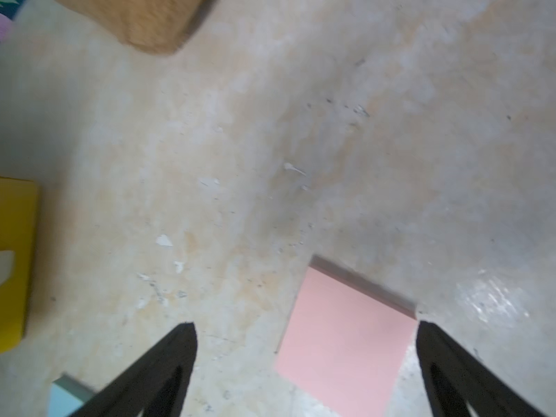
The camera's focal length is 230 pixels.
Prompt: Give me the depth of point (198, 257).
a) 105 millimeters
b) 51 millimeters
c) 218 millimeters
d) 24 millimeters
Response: c)

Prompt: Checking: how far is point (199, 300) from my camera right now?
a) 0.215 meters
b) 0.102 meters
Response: a)

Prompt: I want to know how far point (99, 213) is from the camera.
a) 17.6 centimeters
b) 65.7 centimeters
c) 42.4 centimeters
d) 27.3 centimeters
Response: d)

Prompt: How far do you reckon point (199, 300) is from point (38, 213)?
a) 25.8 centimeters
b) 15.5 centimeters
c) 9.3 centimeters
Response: a)

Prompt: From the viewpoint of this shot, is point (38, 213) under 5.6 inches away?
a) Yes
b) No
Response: b)

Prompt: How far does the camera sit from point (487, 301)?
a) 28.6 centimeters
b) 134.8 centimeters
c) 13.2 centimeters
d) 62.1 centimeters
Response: c)

